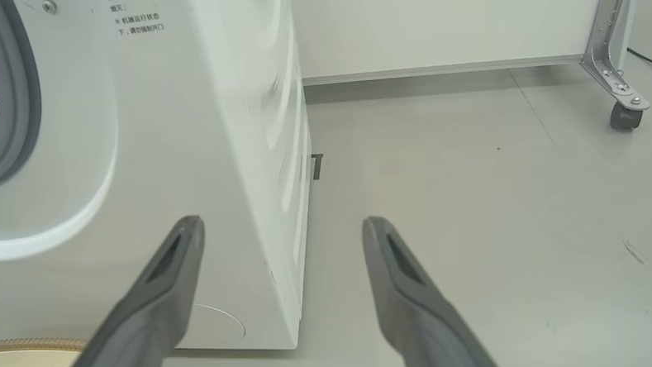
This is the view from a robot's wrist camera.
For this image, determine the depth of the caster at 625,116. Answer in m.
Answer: 0.764 meters, roughly.
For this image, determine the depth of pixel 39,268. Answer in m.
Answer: 0.357 meters, roughly.
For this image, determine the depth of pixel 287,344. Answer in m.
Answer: 0.459 meters, roughly.
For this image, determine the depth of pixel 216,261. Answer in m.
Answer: 0.355 meters, roughly.
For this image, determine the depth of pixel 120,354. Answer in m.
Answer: 0.062 meters, roughly.
